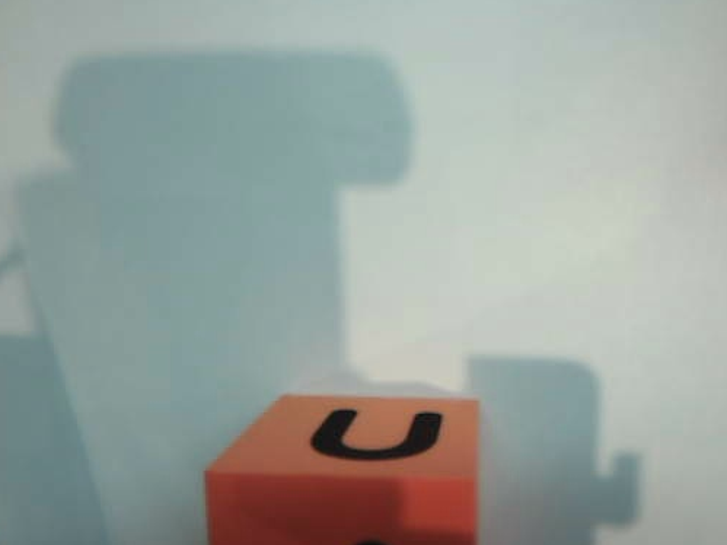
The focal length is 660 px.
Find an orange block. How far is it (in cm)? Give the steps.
Pixel: (344, 541)
Opposite edges: (209, 536), (475, 536)
Span in pixels = 475 - 209 = 266 px
Actual span ~ 5.1 cm
Distance from the camera = focal length * actual span / span in pixels = 660 * 5.1 / 266 = 12.7 cm
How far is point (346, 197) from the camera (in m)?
0.162
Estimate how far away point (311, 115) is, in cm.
15.9
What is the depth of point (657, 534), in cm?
16.6
